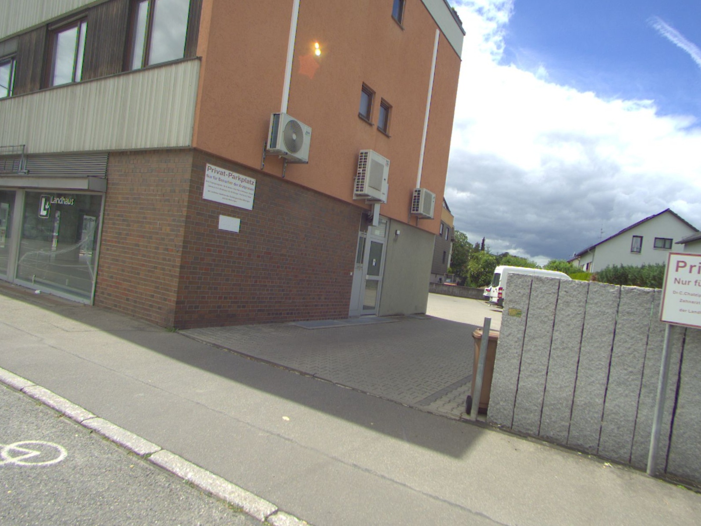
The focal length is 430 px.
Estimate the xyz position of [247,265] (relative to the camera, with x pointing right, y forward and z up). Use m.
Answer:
(-2.04, 8.57, -0.05)

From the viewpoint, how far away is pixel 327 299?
11.0m

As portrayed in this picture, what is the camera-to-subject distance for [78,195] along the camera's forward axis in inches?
365

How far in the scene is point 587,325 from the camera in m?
4.20

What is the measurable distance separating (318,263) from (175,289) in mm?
3888

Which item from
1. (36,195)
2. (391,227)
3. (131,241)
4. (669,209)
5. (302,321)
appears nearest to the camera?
(131,241)

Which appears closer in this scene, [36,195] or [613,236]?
[36,195]

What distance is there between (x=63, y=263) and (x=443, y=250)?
45.2 metres

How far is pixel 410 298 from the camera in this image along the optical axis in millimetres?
15254

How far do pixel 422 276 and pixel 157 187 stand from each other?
10.2 m

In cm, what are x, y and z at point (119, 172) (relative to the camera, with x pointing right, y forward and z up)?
(-447, 846, 168)

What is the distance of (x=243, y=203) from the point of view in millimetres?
8349

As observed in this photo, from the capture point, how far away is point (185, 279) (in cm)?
742

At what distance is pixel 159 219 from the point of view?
7712 millimetres

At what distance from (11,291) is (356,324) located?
7.79m

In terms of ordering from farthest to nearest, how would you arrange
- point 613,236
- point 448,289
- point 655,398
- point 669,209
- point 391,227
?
point 613,236 → point 669,209 → point 448,289 → point 391,227 → point 655,398

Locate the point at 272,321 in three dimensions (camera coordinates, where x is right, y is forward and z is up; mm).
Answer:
(-1697, 9354, -1229)

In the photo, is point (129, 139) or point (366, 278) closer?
point (129, 139)

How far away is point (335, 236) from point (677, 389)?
808 cm

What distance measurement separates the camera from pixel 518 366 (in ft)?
14.7

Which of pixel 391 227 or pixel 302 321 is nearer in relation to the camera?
pixel 302 321

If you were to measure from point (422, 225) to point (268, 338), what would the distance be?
8.67 meters

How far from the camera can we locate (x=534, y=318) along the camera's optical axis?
4.45 metres
